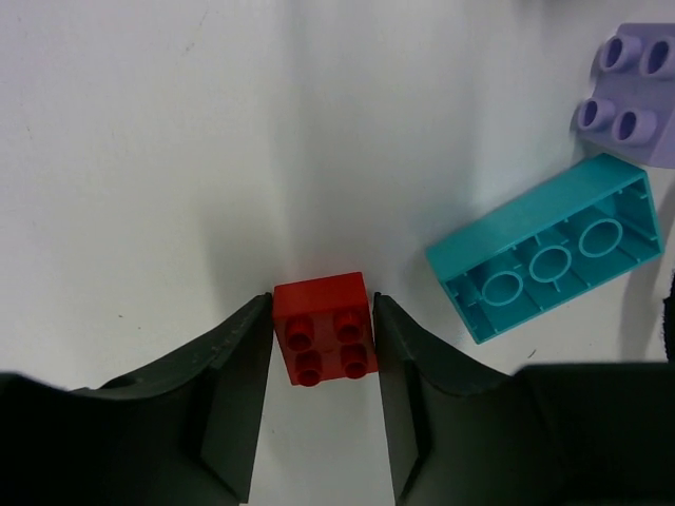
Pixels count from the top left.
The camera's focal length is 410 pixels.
[INFO] camera range to point 554,179 (cm): 12.9
[INFO] point 261,220 depth value (cm): 13.4
[INFO] distance camera to point 147,249 (cm): 13.6
[INFO] point 180,246 → point 44,190 length (cm): 4.2
[INFO] viewer distance to point 180,246 (cm): 13.7
[INFO] depth to point 44,190 (cm): 12.4
[INFO] Euclidean point 554,179–point 147,249 (cm): 13.3
